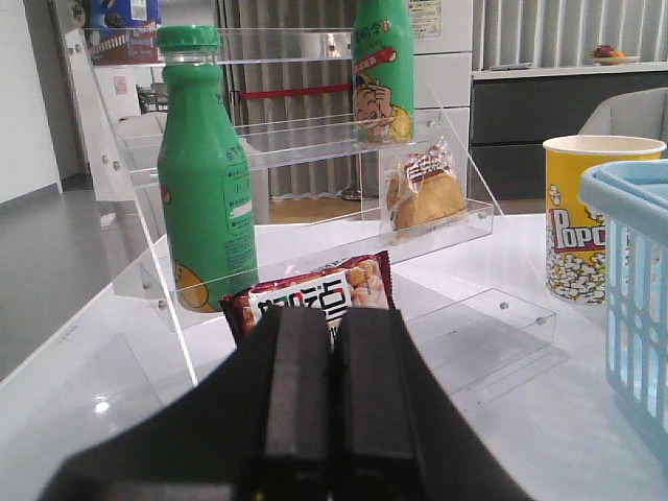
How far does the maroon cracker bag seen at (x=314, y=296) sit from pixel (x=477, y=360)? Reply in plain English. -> Pixel (x=477, y=360) and the maroon cracker bag seen at (x=314, y=296) are 7.9 inches apart.
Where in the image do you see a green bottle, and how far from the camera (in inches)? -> (x=206, y=177), 14.0 inches
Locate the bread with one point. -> (x=427, y=193)
